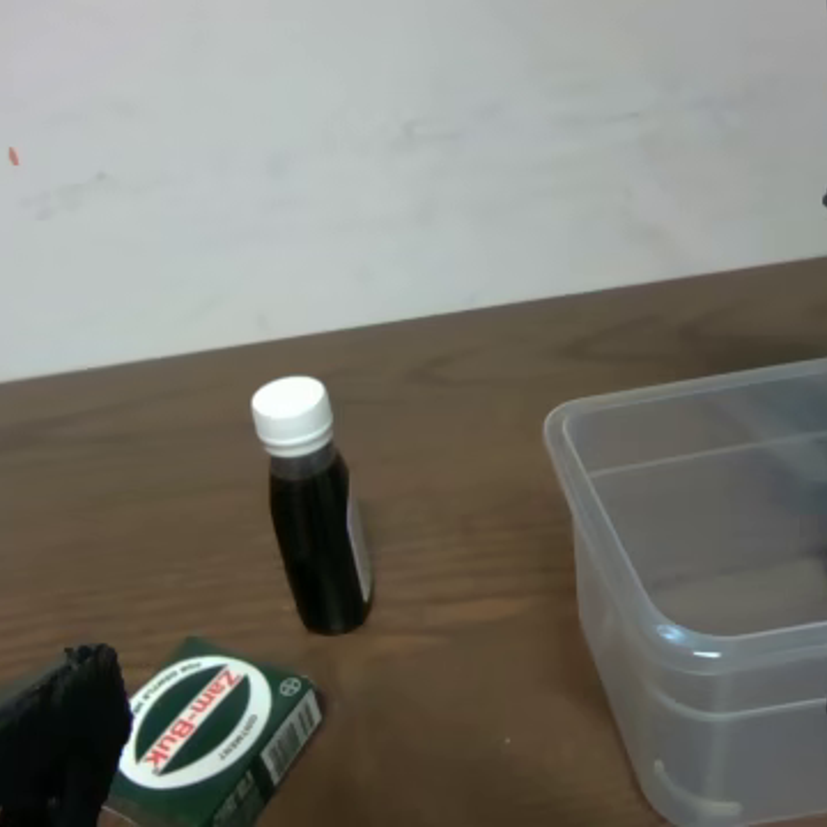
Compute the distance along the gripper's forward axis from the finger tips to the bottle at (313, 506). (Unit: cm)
18.1 cm
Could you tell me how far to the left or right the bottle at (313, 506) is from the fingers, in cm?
left by 5.9 cm
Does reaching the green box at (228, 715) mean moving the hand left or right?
left
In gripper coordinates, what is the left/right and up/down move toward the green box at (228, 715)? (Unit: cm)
left by 8.3 cm, down by 14.3 cm
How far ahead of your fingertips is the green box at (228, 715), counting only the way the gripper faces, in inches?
4.8 in
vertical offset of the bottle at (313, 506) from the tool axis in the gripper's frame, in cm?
down by 9.2 cm
